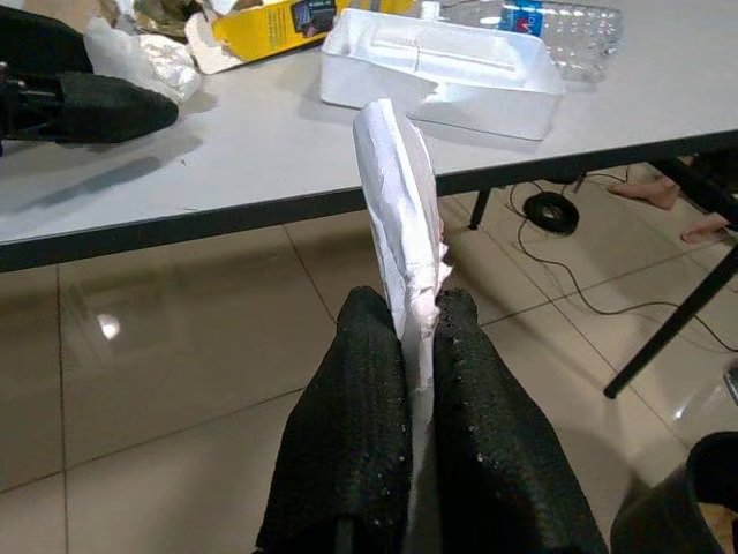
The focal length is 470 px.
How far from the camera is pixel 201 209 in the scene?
0.212 m

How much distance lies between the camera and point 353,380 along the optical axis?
65mm

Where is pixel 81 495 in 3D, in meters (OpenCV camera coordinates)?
(-0.467, 0.359, 0.764)

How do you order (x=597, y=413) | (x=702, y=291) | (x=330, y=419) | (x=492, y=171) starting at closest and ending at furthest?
1. (x=330, y=419)
2. (x=492, y=171)
3. (x=702, y=291)
4. (x=597, y=413)

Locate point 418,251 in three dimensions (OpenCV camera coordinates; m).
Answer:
(0.008, -0.004, 0.078)

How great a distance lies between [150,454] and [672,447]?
95.5 centimetres

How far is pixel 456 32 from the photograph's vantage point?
324 millimetres

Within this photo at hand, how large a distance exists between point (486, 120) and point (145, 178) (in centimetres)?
19.3

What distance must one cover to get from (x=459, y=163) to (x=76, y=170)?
0.193m

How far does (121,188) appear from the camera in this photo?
216 millimetres

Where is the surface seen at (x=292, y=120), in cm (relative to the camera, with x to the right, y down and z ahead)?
(-4.5, -8.9, 27.5)

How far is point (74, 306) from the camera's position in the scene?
98.8 centimetres

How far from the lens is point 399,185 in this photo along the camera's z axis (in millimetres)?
88

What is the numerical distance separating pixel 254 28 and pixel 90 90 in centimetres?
15.4

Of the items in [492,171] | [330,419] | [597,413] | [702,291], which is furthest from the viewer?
[597,413]

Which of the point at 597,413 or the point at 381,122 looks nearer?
the point at 381,122

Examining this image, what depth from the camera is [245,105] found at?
28.3 centimetres

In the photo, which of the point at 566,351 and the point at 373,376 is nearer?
the point at 373,376

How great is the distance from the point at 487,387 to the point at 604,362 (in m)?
1.075

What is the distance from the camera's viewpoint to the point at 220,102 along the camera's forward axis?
28.2 cm

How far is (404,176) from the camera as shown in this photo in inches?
3.51

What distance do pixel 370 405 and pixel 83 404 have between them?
0.968m

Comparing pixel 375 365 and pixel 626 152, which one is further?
pixel 626 152
